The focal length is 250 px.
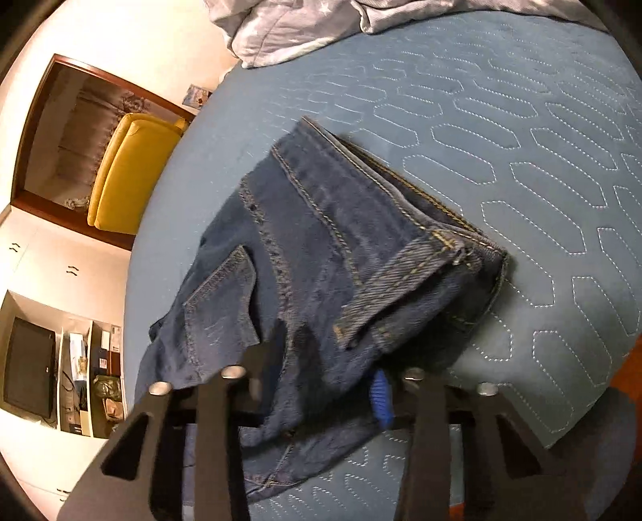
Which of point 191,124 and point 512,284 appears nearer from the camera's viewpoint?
point 512,284

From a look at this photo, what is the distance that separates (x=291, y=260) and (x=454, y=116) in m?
0.15

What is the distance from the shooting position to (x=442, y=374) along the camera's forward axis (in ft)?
0.34

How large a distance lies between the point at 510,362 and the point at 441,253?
0.224ft

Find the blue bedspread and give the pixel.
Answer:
(522, 120)

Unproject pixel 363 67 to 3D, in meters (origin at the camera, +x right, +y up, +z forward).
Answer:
(0.046, 0.234, 0.215)

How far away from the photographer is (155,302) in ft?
1.55

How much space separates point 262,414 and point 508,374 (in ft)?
0.35

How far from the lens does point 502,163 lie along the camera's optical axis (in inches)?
4.17

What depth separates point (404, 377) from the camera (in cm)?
7.6

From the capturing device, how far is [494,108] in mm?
112

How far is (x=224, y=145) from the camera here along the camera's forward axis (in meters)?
0.43

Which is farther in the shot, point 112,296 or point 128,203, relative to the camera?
point 112,296

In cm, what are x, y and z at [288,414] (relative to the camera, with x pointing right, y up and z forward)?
(-1.9, -8.0, 11.6)

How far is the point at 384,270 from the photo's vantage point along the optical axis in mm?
92

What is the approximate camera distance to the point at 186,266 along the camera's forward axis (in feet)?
1.20

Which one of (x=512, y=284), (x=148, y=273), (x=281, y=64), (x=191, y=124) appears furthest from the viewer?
(x=191, y=124)

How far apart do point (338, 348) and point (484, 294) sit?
0.07 meters

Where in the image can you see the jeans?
(321, 257)
